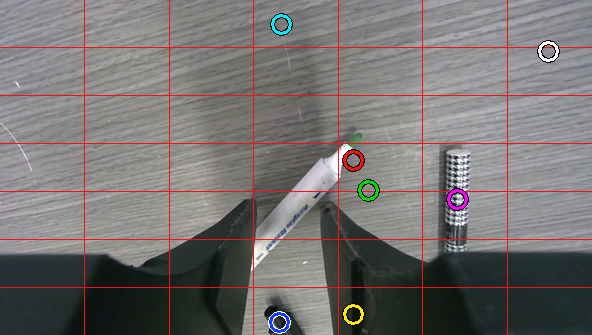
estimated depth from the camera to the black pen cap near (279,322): 17 cm
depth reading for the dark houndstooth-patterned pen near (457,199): 14 cm
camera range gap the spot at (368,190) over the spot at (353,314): 8 cm
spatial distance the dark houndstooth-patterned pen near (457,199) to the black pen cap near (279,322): 11 cm
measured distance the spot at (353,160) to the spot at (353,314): 9 cm
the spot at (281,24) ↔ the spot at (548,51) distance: 11 cm
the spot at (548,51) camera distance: 12 cm
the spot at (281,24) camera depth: 13 cm
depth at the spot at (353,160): 14 cm
